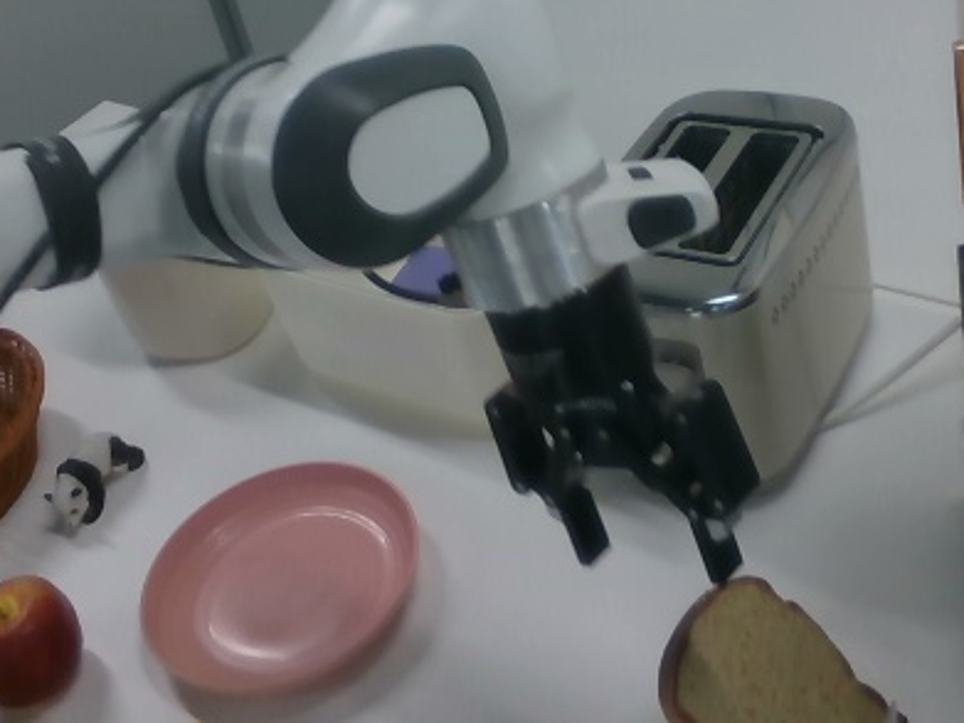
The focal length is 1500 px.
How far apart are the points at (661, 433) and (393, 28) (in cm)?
25.0
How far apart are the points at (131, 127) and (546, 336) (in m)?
0.218
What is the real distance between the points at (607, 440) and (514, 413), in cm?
7.5
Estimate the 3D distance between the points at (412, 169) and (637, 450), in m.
0.203
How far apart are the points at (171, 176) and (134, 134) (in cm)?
2.7
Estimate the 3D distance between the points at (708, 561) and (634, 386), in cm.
9.8
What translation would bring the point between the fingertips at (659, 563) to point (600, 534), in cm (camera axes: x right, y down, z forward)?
-2.8, -0.8, 3.1
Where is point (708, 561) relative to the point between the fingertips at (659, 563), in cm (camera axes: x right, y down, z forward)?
1.9, -1.2, -4.2
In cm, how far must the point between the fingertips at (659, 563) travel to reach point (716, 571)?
4.9
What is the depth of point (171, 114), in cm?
69.9
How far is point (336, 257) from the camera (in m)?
0.630
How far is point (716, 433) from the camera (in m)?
0.720
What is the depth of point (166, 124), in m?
0.697
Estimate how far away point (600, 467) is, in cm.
76.2
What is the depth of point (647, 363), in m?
0.730
